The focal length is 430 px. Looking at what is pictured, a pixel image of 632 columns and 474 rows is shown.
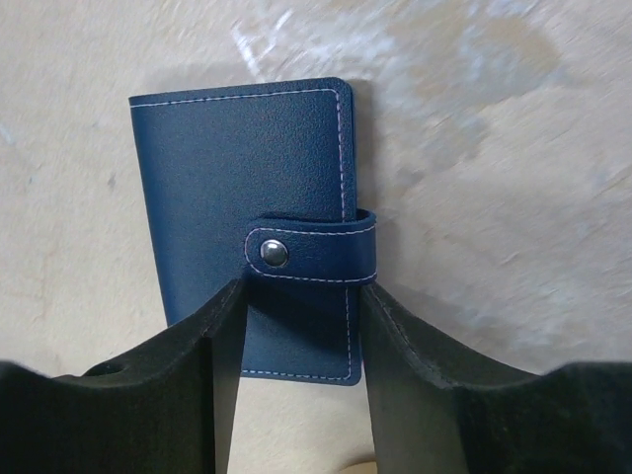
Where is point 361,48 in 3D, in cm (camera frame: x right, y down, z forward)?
(1.4, -5.8, 13.3)

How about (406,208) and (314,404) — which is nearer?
(406,208)

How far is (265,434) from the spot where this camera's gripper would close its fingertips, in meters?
0.078

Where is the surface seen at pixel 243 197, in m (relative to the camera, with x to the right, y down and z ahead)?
(-0.023, -0.013, 0.136)

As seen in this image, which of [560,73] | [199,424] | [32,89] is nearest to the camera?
[199,424]

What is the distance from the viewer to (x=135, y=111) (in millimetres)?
140

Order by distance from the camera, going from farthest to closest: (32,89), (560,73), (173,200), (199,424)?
(32,89)
(173,200)
(560,73)
(199,424)

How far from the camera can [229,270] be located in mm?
146

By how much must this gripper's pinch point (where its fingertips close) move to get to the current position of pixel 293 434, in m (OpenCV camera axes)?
(-0.005, 0.066, 0.030)

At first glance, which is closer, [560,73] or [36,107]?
[560,73]

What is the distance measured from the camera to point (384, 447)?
0.329 feet

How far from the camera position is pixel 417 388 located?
70 millimetres

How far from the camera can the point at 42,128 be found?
0.559 feet

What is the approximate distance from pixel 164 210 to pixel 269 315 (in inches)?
2.01

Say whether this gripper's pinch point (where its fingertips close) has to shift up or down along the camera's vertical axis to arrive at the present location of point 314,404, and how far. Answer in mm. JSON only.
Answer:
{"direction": "down", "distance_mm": 50}

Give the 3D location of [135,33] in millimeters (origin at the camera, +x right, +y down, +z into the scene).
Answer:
(-64, -72, 150)

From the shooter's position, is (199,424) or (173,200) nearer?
(199,424)

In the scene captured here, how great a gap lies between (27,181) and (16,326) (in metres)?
0.076

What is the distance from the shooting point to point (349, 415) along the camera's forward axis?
6.70 inches

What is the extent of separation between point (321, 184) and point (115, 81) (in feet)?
0.299

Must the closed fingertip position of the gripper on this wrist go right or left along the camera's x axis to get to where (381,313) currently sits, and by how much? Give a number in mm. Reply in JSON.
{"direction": "right", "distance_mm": 22}

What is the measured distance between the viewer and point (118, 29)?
5.96 inches

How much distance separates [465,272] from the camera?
0.471 ft

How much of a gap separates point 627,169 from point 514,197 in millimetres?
31

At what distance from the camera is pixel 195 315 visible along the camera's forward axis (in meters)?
0.107

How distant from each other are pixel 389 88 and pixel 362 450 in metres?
0.139

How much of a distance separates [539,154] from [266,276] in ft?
0.302
